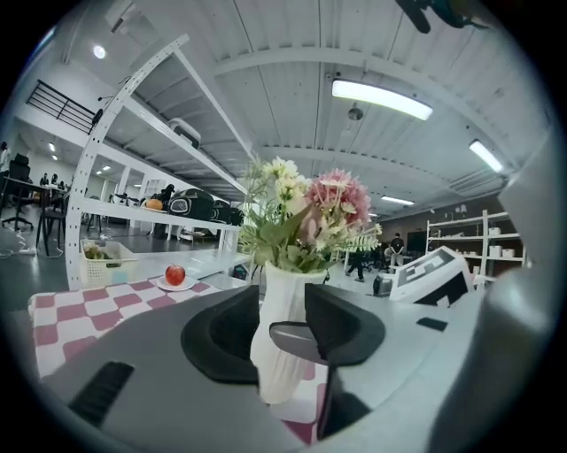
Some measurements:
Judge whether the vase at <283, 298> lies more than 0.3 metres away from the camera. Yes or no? no
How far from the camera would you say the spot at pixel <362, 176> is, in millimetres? 3332 millimetres
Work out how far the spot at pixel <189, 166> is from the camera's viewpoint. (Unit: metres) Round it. 0.91 metres
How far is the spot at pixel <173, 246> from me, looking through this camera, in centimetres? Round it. 281 centimetres
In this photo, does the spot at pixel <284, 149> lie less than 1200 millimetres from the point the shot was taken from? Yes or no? no
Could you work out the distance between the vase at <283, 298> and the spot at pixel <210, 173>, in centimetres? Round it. 119 centimetres
